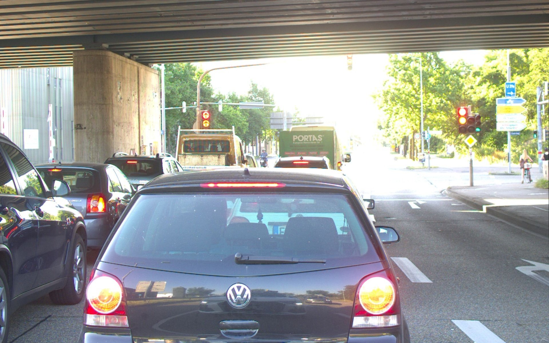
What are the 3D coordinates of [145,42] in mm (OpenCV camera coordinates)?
(-3964, -3897, 30555)

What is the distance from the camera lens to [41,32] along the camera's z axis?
27.8 m

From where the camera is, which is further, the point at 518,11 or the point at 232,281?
the point at 518,11

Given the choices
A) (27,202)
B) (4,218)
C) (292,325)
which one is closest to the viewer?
(292,325)

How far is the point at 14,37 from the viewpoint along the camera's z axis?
29.1 meters

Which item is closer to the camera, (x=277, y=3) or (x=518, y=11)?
(x=277, y=3)

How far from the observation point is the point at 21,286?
7741 mm

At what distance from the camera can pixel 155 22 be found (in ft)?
86.9

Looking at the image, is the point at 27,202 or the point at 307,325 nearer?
the point at 307,325

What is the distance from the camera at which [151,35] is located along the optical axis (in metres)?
30.6

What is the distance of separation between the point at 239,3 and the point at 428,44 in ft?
40.0

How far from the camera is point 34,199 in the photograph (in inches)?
334

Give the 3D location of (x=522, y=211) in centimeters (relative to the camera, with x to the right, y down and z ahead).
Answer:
(636, 109, 2493)

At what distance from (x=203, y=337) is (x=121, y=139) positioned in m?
26.7

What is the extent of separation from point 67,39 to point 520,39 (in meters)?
14.6

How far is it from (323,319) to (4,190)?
3952mm

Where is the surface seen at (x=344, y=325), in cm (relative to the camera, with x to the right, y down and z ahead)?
(32, 70, 435)

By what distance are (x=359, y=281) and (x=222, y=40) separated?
27.2 metres

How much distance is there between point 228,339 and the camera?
4459 mm

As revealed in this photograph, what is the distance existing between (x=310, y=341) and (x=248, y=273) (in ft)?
1.43

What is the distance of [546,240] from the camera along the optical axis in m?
18.6

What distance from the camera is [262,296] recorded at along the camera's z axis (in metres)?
4.36

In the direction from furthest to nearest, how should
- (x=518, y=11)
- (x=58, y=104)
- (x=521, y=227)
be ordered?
(x=58, y=104)
(x=518, y=11)
(x=521, y=227)
